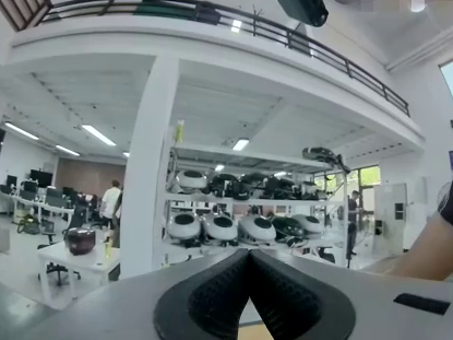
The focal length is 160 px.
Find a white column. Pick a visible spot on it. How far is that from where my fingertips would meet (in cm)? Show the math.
Where the fingertips would meet: pixel (255, 243), depth ≈ 11.0 cm
White column: pixel (147, 184), depth ≈ 113.9 cm
Ahead = object depth − fingertip depth = 113.9 − 11.0 = 102.9 cm
Right of the fingertips ≈ -73.5 cm
Down from the fingertips ≈ 7.3 cm
Straight-line distance = √(ahead² + right² + down²) = √(102.9² + (-73.5)² + 7.3²) = 126.7 cm
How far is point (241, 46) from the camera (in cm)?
147.8
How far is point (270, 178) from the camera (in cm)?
152.1
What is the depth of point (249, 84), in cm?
169.3
